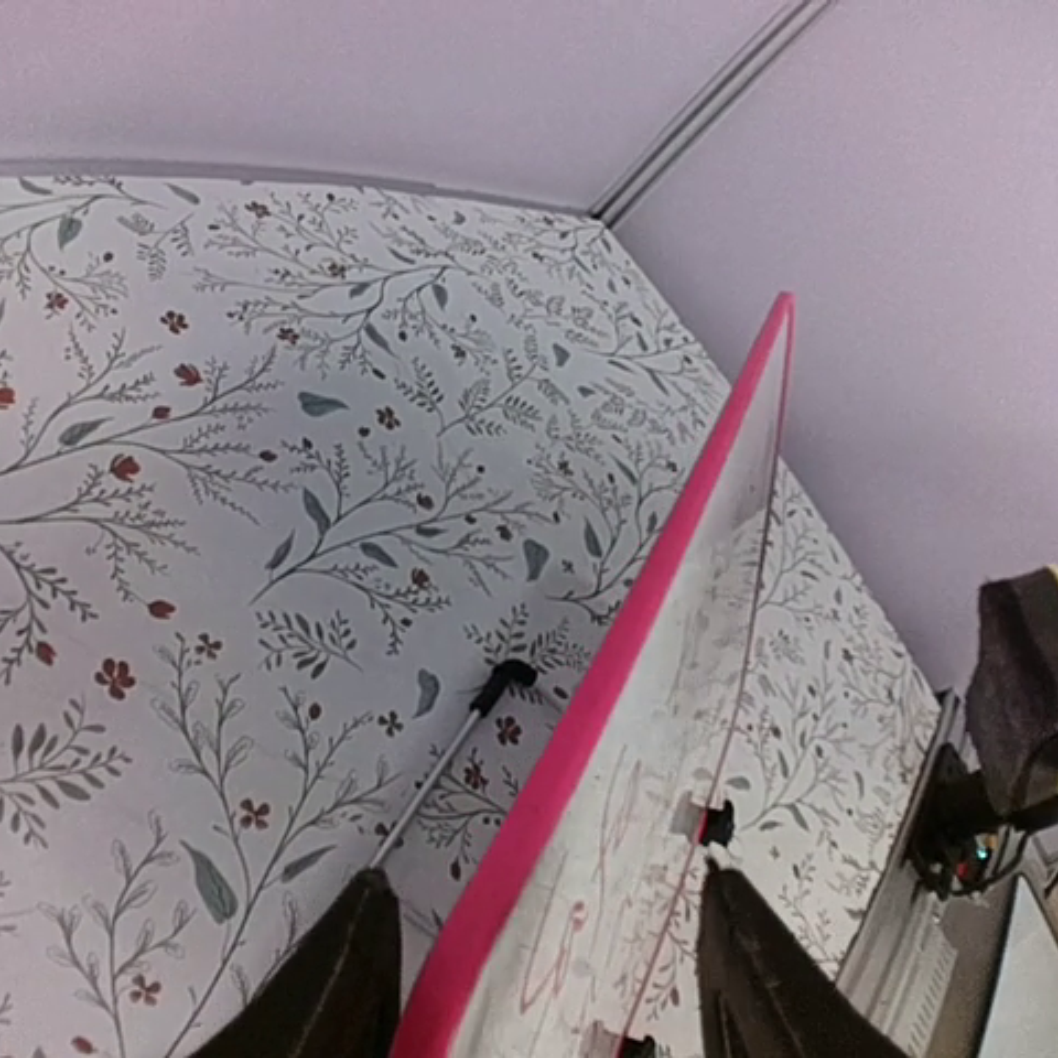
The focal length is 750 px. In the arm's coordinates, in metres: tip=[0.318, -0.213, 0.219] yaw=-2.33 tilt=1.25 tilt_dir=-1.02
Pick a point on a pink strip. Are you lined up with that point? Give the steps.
Pink strip: pixel (461, 948)
Spot straight below the gripper: (192, 965)
Error right in the picture: about -0.015 m, ignoring height (the point only appears right of the landing spot because of the viewpoint)
Error up in the picture: about -0.009 m, ignoring height (the point only appears above the landing spot because of the viewpoint)
Picture right, in the arm's axes = (cos(yaw), sin(yaw)) = (cos(-2.33), sin(-2.33)) = (-0.688, -0.725)
Picture up, in the arm's axes = (-sin(yaw), cos(yaw)) = (0.725, -0.688)
Move = error right * picture right + error up * picture up = -0.015 * (-0.688, -0.725) + (-0.009) * (0.725, -0.688) = (0.004, 0.017) m
Goal = tip + move = (0.318, -0.213) + (0.004, 0.017) = (0.322, -0.196) m
Length of the move = sqrt(0.004^2 + 0.017^2) = 0.017 m
Lined up (within 0.02 m)? 0.017 < 0.02, so yes
